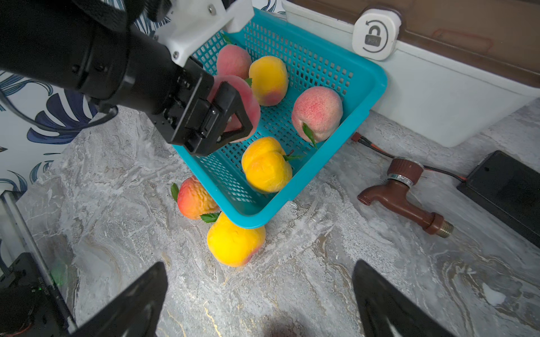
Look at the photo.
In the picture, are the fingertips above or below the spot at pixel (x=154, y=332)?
Above
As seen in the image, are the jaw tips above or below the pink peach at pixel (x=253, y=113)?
Below
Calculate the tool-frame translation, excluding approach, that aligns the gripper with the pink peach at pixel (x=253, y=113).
12 millimeters left, 36 millimeters up
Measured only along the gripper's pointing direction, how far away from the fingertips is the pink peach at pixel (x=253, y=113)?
Approx. 179 millimeters
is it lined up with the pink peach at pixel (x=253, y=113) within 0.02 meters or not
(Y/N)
N
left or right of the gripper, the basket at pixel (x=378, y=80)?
Right
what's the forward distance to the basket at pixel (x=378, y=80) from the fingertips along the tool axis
Approx. 196 millimeters
